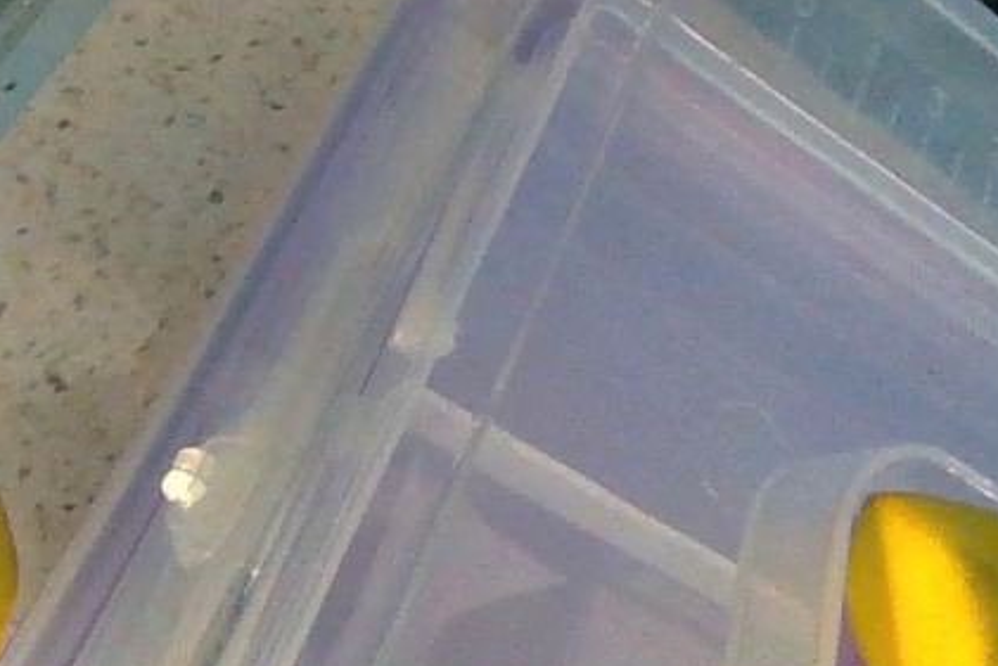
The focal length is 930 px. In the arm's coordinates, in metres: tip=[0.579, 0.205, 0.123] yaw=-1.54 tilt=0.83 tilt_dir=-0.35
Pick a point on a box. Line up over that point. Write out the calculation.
Box: at (496, 477)
Going straight down, the gripper lands at: (235, 505)
Error right in the picture ≈ 0.052 m
Error up in the picture ≈ 0.005 m
Picture right, in the arm's axes = (cos(yaw), sin(yaw)) = (cos(-1.54), sin(-1.54)) = (0.031, -1.000)
Picture up, in the arm's axes = (-sin(yaw), cos(yaw)) = (1.000, 0.031)
Move = error right × picture right + error up × picture up = 0.052 × (0.031, -1.000) + 0.005 × (1.000, 0.031) = (0.007, -0.052) m
Target = tip + move = (0.579, 0.205) + (0.007, -0.052) = (0.586, 0.153) m
Length of the move = √(0.007² + (-0.052)²) = 0.052 m
Lined up to begin with (within 0.02 m)? 0.052 ≥ 0.02, so no
